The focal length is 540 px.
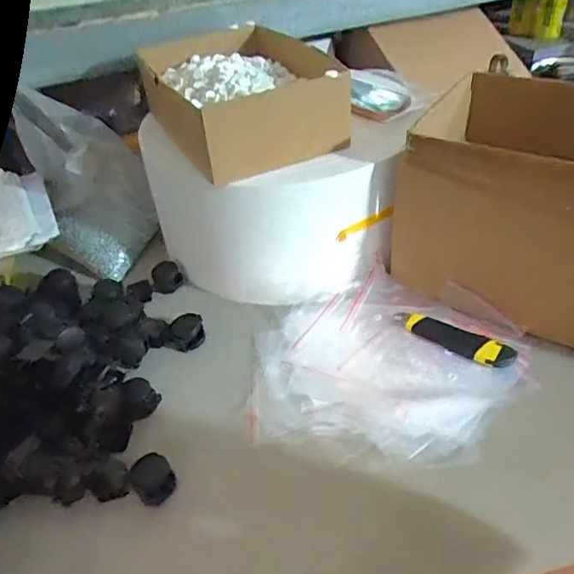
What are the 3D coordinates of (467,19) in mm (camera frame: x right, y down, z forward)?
(403, -599, 1202)

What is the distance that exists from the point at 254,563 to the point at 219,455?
0.13 meters

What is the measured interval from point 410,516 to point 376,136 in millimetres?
500

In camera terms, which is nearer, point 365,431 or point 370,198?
point 365,431

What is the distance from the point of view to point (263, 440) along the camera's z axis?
2.015 ft

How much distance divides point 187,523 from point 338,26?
2.851ft

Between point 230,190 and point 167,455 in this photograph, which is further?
point 230,190

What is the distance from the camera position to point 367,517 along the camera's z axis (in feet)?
1.76

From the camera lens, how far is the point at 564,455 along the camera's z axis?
1.858 ft

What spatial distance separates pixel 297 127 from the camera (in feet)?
2.24

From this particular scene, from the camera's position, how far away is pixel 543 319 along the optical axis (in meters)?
0.67

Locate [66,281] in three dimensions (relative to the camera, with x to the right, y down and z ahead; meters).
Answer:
(-0.349, -0.009, 0.853)

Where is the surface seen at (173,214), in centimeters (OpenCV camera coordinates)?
(-16.2, -10.4, 77.2)

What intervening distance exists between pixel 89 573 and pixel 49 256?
577 mm

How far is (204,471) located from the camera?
59.9 centimetres

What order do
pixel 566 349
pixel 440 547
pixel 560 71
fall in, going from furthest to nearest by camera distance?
pixel 560 71 → pixel 566 349 → pixel 440 547

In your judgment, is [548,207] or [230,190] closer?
[548,207]

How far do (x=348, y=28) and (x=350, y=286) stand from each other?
0.52m

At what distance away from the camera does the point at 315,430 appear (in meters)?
0.62

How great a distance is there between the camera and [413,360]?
0.67 metres

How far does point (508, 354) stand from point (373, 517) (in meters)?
0.27

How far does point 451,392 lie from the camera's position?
634 millimetres

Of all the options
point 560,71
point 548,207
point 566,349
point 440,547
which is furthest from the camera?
point 560,71
